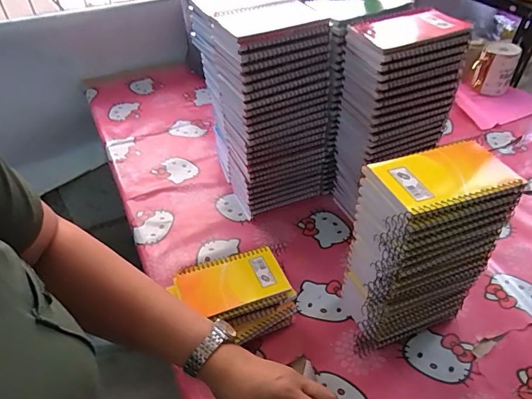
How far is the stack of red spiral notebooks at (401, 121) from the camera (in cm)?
61.5
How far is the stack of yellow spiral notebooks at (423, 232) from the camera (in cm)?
48.0
